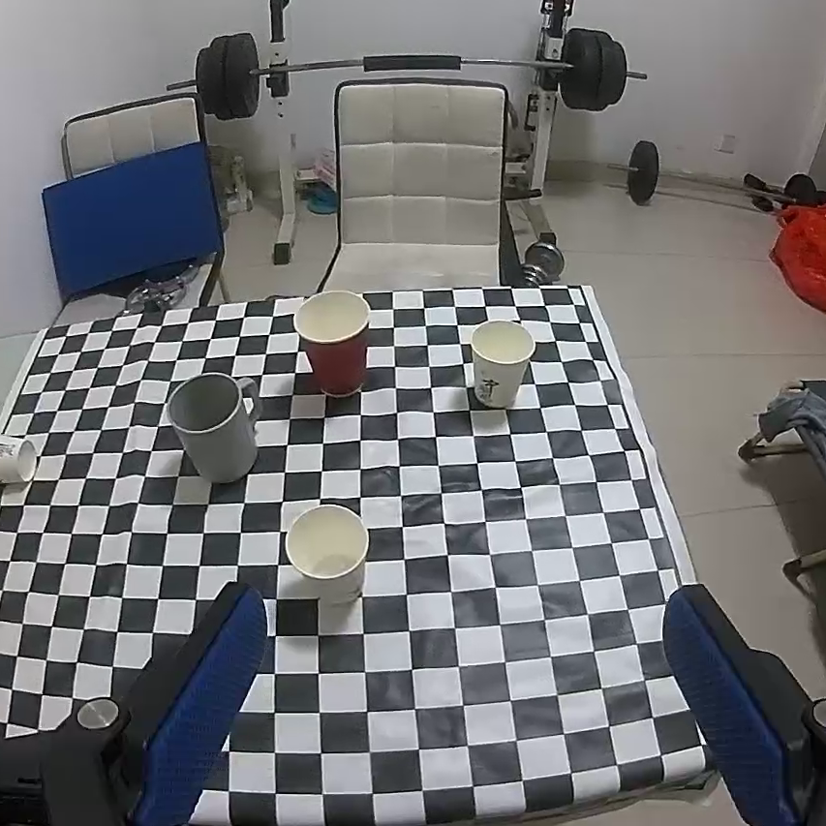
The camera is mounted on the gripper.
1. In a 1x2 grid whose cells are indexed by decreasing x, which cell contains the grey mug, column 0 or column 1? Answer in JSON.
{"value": "column 1"}
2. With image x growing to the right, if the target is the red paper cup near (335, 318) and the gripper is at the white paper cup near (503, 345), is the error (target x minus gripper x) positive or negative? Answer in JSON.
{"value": "negative"}
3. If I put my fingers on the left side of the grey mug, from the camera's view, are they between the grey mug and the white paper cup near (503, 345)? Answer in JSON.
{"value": "no"}
